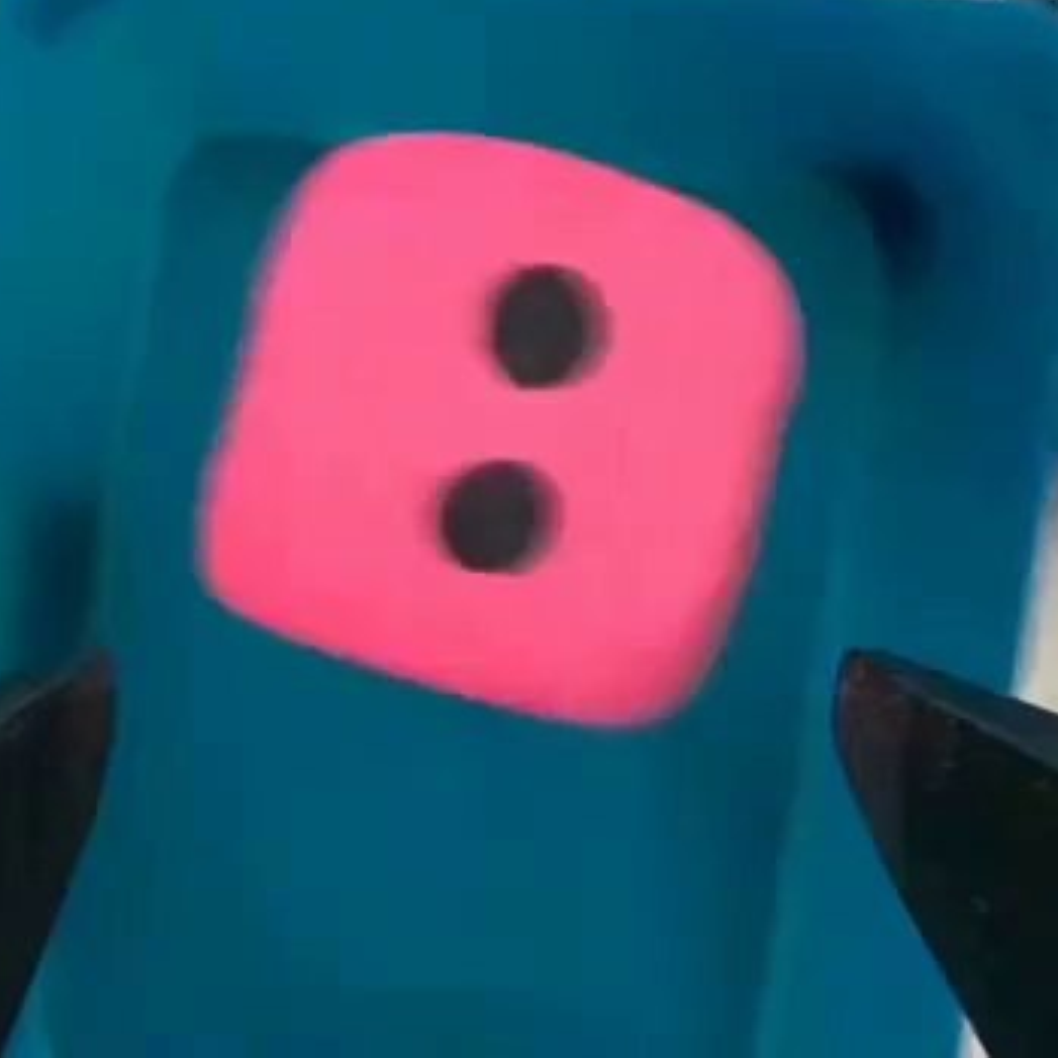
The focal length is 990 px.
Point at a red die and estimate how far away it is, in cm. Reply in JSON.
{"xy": [498, 450], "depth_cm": 14.3}
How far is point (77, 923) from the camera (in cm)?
24.0
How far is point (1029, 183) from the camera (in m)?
0.165
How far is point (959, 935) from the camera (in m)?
0.087
